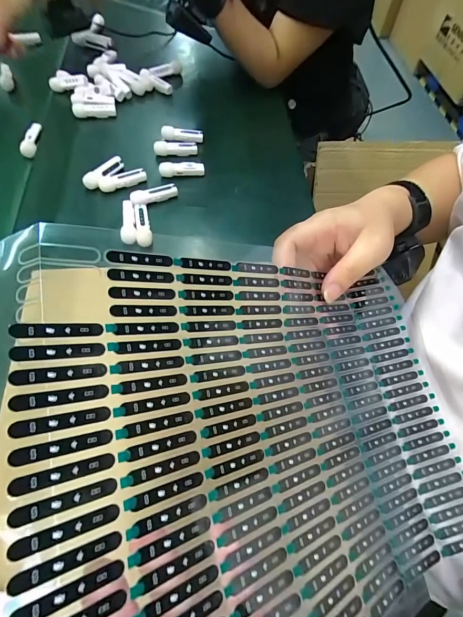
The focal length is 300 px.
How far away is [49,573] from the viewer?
9.8 cm

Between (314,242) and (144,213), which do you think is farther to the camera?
(144,213)

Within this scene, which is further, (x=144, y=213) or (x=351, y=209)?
(x=144, y=213)

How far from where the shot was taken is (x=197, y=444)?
0.462ft

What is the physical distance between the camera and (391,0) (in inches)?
60.72

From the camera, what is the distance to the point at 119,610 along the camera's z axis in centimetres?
10.4

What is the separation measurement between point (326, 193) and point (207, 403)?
0.586 m

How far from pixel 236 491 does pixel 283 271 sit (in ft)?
0.437

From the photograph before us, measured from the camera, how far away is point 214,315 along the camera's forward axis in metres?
0.172

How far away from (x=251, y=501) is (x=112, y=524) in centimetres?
6.4

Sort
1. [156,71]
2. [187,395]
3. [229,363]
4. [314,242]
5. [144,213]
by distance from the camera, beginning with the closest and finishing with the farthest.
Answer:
[187,395]
[229,363]
[314,242]
[144,213]
[156,71]

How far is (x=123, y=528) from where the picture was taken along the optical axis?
0.372 feet

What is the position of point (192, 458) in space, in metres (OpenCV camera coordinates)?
(-0.018, 0.069, 0.138)

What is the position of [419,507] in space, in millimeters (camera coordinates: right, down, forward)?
(125, 132, 189)

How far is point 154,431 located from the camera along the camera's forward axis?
5.23 inches

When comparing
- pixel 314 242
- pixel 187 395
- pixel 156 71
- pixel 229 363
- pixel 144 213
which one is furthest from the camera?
pixel 156 71

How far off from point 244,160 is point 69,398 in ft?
2.445

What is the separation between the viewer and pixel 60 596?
0.098m

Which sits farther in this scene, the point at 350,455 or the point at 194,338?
the point at 350,455

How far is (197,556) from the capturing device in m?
0.124

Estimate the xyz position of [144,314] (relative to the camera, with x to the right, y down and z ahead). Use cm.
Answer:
(-4.3, 0.3, 15.1)

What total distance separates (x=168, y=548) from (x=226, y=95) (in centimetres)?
70.4
